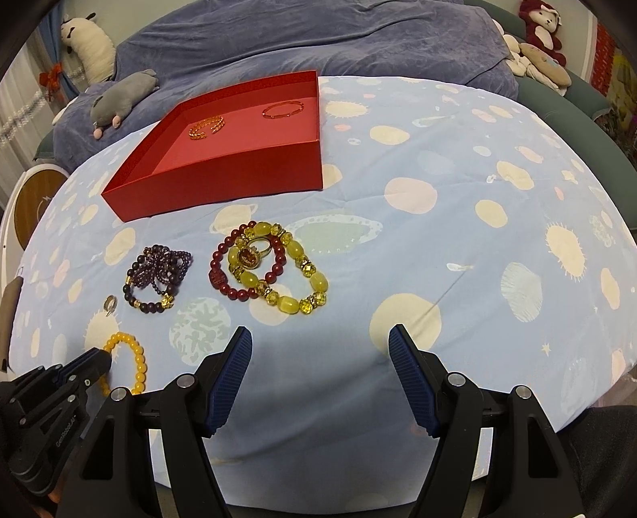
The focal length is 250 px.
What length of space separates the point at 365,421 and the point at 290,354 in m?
0.059

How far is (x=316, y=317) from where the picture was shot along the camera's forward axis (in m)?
0.152

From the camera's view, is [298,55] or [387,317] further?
[298,55]

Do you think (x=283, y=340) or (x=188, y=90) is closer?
(x=283, y=340)

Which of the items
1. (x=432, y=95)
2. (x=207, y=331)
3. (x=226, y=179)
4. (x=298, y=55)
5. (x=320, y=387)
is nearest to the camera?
(x=320, y=387)

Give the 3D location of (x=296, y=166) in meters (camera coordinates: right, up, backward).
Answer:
(-0.017, 0.074, -0.190)

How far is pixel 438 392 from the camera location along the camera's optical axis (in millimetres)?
68

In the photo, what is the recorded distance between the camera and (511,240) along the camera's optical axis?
16.4 cm

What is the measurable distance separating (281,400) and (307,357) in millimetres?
30

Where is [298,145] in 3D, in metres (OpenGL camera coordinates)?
(-0.015, 0.085, -0.172)

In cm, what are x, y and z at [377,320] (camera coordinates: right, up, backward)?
(3.6, -3.7, -14.6)

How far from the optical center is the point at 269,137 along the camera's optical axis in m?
0.276

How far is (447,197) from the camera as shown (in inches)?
7.71

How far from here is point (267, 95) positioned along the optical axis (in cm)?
33.3

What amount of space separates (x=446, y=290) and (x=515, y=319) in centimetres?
5.9

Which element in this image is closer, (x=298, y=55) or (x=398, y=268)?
(x=398, y=268)

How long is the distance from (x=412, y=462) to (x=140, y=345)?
0.204 metres

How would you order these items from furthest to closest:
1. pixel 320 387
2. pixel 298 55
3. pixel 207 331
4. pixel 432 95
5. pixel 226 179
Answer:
pixel 298 55
pixel 432 95
pixel 226 179
pixel 207 331
pixel 320 387

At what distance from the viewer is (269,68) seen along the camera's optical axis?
0.700m

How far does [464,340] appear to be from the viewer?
13.0 cm

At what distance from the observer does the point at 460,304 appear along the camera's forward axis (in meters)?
0.143

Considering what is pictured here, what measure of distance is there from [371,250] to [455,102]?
0.361 meters

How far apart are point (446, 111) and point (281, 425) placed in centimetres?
42.3
